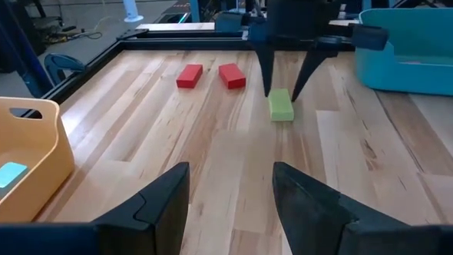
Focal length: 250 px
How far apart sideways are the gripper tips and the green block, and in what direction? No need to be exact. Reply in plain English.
My estimate is 0.08 meters right.
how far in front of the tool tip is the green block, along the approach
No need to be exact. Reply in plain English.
It's 0.24 meters.
